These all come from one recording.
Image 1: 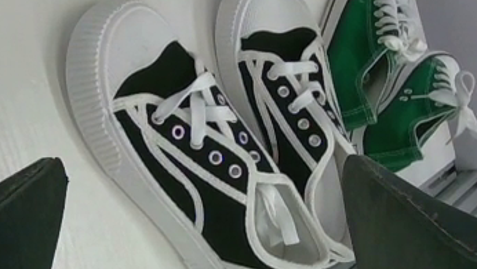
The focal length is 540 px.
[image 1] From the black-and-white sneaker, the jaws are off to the right as seen in the photo.
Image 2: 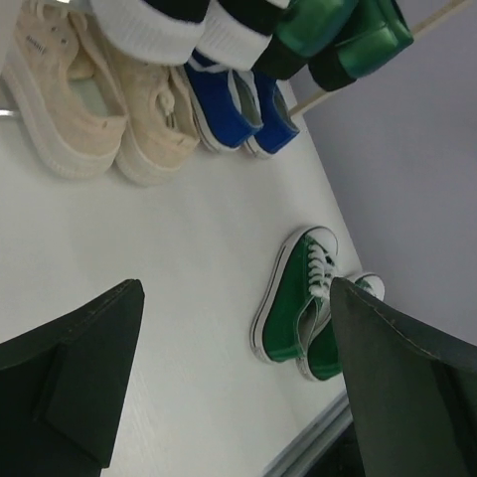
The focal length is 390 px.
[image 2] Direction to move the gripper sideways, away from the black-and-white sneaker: right.
